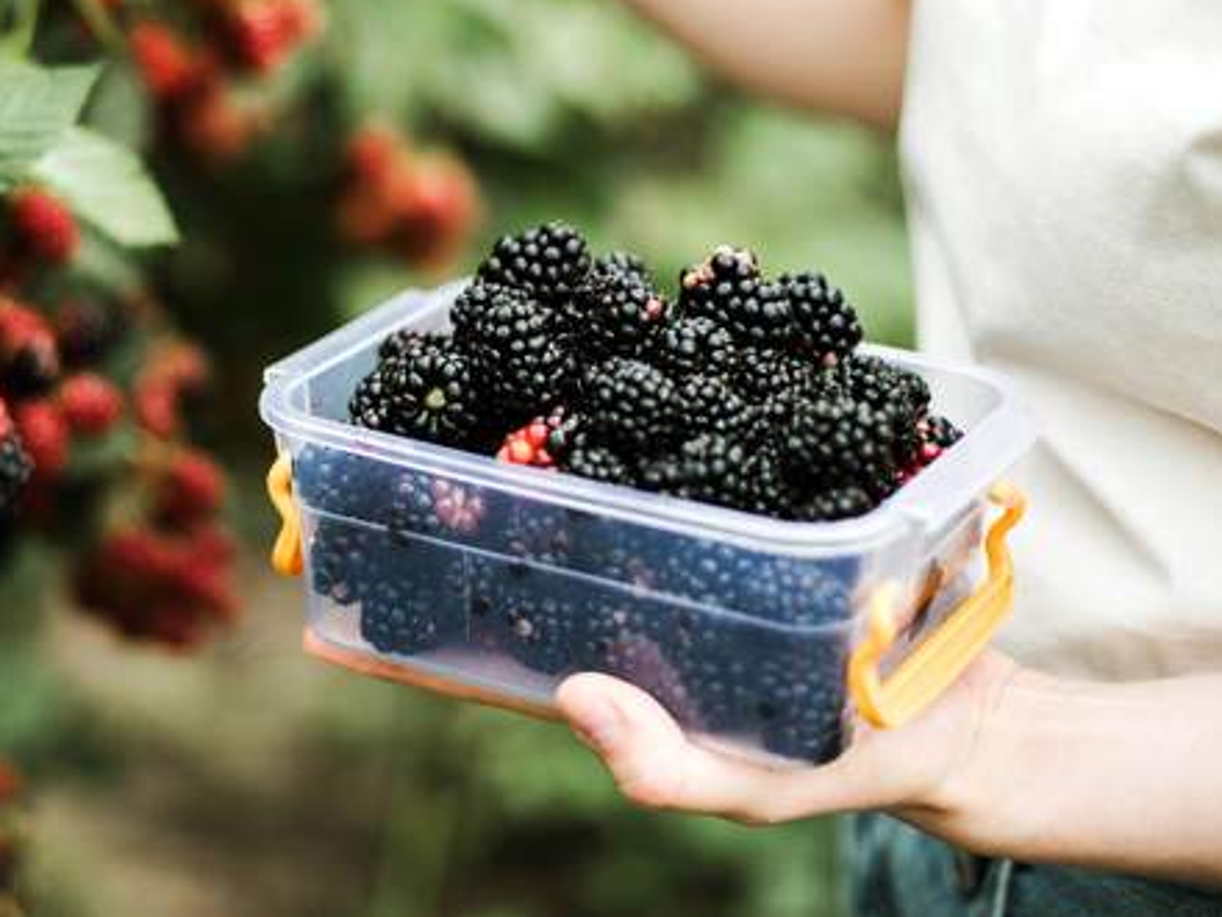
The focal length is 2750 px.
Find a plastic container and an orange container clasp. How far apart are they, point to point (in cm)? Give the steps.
Plastic container: pixel (640, 568), depth ≈ 55.1 cm
Orange container clasp: pixel (940, 640), depth ≈ 56.4 cm
Gap in the image plane ≈ 6.5 cm
Depth gap = 56.4 − 55.1 = 1.3 cm
Distance = √(gap in the image plane² + depth gap²) = √(6.5² + 1.3²) = 6.6 cm
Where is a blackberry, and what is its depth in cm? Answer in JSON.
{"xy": [426, 395], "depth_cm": 58.2}
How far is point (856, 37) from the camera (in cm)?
79.1
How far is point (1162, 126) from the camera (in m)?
0.579
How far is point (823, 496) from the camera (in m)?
0.552
